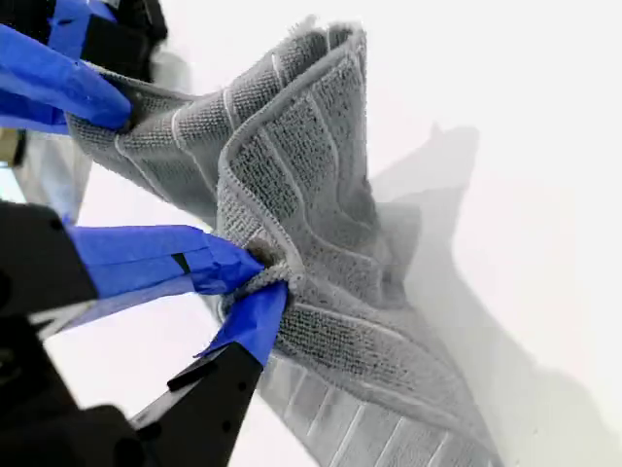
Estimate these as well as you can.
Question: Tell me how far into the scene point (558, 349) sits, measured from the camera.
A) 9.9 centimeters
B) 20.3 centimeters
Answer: B

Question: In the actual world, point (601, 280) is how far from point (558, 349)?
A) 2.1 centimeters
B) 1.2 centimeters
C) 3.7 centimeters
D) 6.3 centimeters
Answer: C

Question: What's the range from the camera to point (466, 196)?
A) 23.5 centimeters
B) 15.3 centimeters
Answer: A

